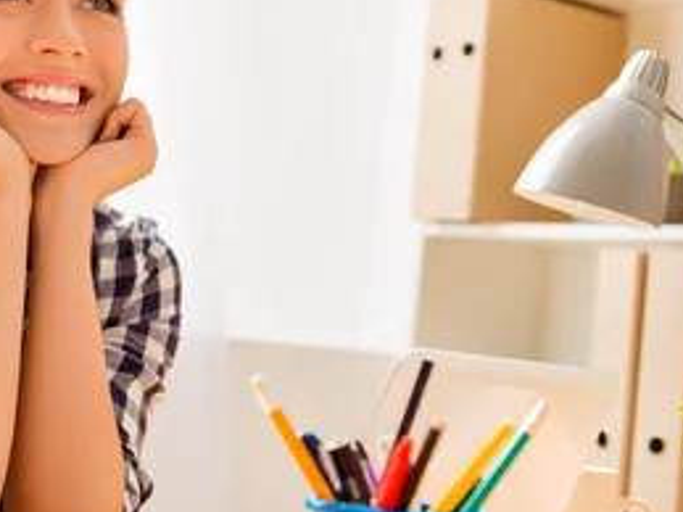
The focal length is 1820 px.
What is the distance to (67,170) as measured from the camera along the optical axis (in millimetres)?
1693

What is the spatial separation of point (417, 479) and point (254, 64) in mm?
2145

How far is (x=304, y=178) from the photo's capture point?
311cm

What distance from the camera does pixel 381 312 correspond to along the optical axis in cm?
313

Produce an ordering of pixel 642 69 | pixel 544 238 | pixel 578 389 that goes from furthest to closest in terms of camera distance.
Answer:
pixel 544 238 > pixel 642 69 > pixel 578 389

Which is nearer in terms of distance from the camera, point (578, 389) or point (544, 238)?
point (578, 389)

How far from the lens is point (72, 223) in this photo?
165cm

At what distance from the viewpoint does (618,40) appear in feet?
9.99

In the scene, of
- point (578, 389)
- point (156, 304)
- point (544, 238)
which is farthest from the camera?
point (544, 238)

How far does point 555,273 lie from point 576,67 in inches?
14.7

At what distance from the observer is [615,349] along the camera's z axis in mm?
2637

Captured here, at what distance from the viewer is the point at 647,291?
8.62ft

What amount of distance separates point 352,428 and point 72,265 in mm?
1450

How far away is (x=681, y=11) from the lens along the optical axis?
297 cm

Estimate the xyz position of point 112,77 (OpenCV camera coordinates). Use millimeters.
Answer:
(-224, -174, 1777)

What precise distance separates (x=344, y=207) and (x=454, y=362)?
193cm

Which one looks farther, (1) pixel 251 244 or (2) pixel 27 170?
(1) pixel 251 244

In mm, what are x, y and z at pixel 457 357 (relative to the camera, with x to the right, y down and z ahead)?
(79, 69, 1242)

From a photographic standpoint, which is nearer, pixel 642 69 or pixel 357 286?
pixel 642 69

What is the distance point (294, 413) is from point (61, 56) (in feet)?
4.47

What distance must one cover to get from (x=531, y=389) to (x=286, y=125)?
186 cm

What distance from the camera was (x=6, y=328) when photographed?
150cm

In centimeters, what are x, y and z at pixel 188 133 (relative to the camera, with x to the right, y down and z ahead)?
(-24, -19, 283)
